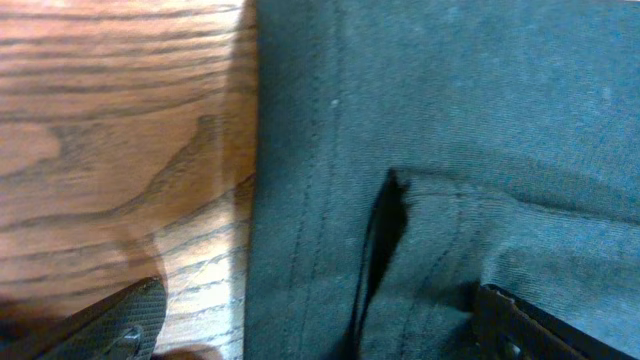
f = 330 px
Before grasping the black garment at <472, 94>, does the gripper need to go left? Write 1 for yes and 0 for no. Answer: 0
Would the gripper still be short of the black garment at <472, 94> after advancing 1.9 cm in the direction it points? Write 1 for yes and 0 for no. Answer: 1
